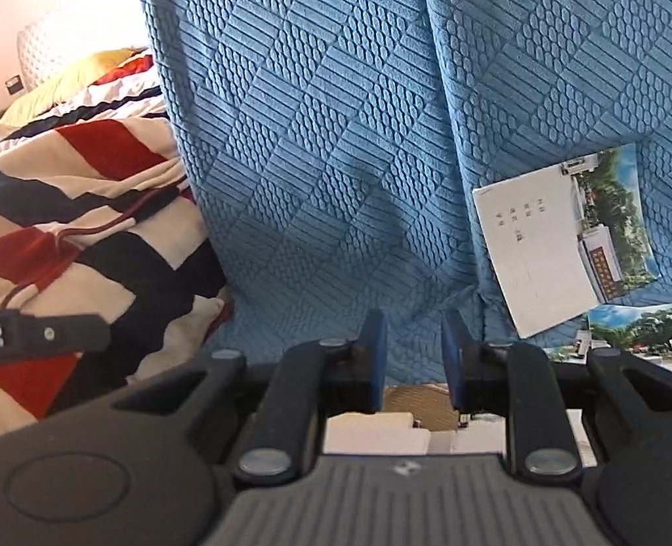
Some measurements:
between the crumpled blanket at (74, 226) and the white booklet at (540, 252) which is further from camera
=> the crumpled blanket
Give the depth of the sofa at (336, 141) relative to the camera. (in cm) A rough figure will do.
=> about 53 cm
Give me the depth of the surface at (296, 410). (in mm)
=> about 75 mm
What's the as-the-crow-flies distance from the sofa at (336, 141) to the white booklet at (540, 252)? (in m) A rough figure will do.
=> about 0.26 m
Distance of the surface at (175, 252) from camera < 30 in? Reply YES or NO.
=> YES
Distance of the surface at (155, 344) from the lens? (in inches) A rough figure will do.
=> about 22 in
